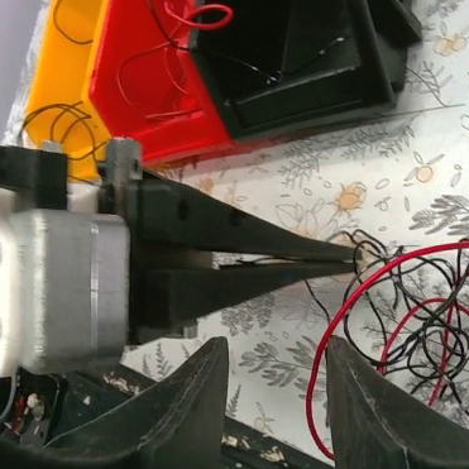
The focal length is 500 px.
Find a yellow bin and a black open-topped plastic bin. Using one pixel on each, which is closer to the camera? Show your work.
Yellow bin: pixel (62, 116), depth ≈ 47.3 cm
Black open-topped plastic bin: pixel (310, 53), depth ≈ 34.0 cm
Depths: 34.0 < 47.3
Closer: black open-topped plastic bin
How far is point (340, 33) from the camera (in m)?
0.326
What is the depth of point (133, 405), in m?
0.092
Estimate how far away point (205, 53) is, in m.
0.303
